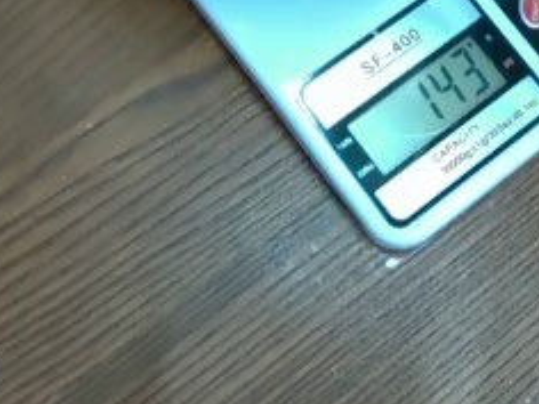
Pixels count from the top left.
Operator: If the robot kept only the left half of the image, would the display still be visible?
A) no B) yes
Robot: A)
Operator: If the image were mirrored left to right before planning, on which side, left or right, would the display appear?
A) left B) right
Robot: A)
